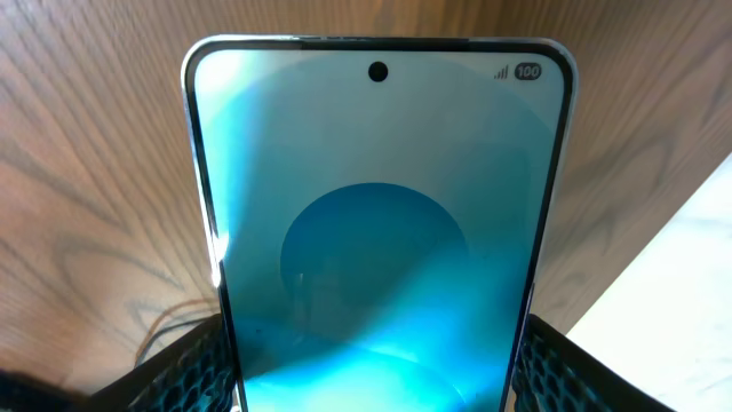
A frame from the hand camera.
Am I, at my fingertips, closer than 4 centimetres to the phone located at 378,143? No
